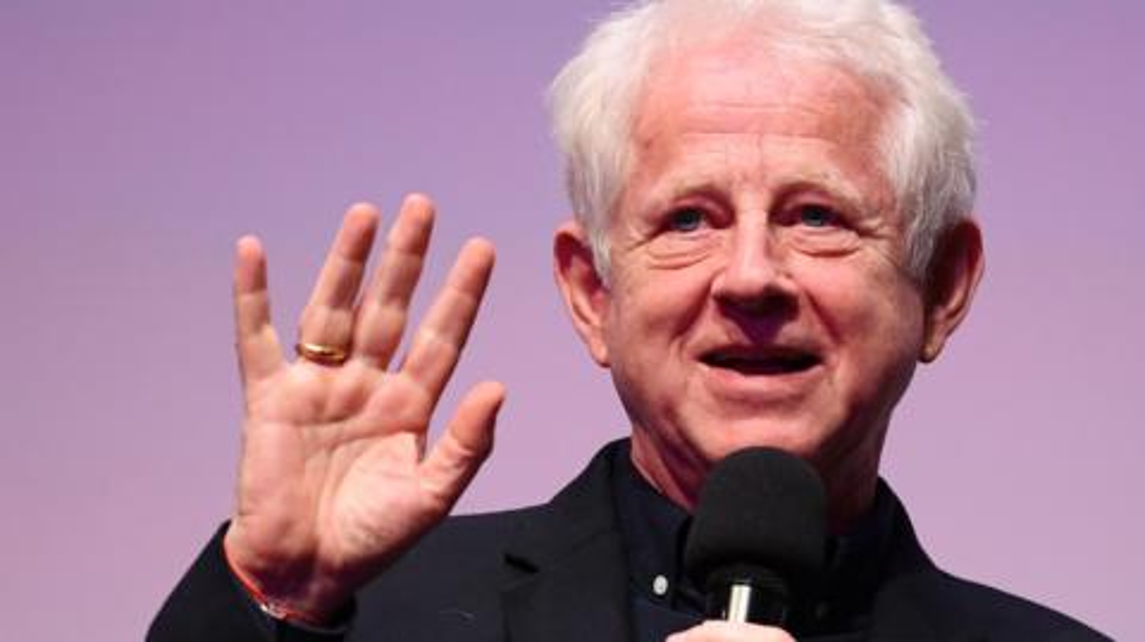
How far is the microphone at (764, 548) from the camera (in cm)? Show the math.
Edges: (755, 447), (755, 622)
Real size across the line of sight ≈ 20.8 cm
Size in the image = 622 − 447 = 175 px
Focal length ≈ 4280 px
Depth = focal length × real size ÷ size in the image = 4280 × 20.8 ÷ 175 = 508.7 cm
